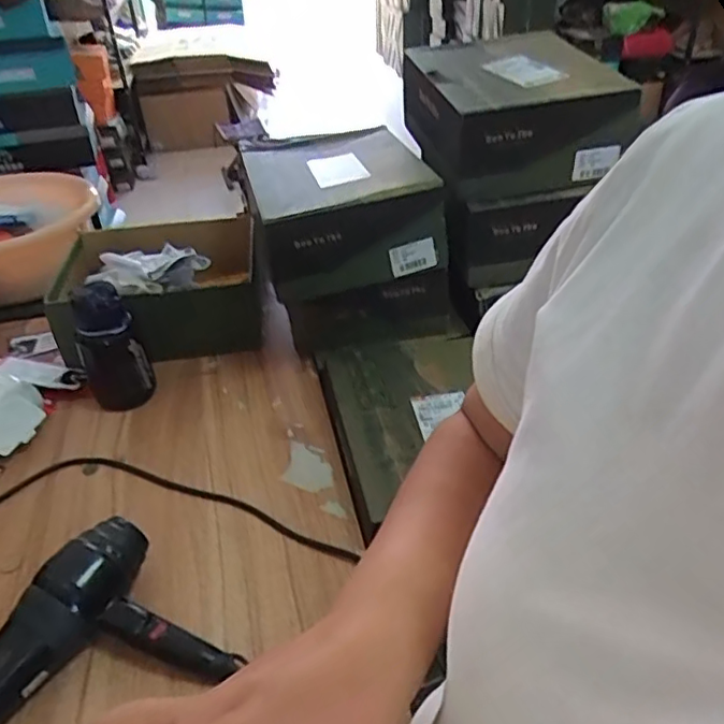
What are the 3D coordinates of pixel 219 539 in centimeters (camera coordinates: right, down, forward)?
(-17.1, 21.4, 78.1)

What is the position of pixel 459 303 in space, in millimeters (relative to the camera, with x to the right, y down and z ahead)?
(152, -91, 1013)

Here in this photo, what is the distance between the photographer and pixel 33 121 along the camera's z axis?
2405mm

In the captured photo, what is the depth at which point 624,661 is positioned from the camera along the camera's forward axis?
0.602ft

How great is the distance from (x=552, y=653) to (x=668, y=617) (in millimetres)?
39

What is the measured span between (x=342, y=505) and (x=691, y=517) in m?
0.654

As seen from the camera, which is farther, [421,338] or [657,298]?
[421,338]

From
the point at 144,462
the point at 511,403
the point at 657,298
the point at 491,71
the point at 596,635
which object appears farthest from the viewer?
the point at 491,71

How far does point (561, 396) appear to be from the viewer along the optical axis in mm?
243

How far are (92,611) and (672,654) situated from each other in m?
0.628

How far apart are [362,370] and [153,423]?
0.315m

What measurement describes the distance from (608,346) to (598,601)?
0.291ft

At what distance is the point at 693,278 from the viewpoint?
21.9 cm

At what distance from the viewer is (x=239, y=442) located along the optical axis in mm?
915

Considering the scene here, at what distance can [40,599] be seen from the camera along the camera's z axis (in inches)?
25.51

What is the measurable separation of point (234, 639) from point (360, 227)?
21.11 inches

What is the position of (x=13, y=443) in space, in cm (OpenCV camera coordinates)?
(-47.9, 11.1, 89.3)

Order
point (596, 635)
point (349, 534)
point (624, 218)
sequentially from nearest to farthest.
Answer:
point (596, 635), point (624, 218), point (349, 534)

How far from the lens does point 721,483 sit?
181mm

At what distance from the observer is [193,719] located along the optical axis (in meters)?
0.241

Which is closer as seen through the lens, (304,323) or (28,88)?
(304,323)

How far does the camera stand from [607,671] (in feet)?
0.610
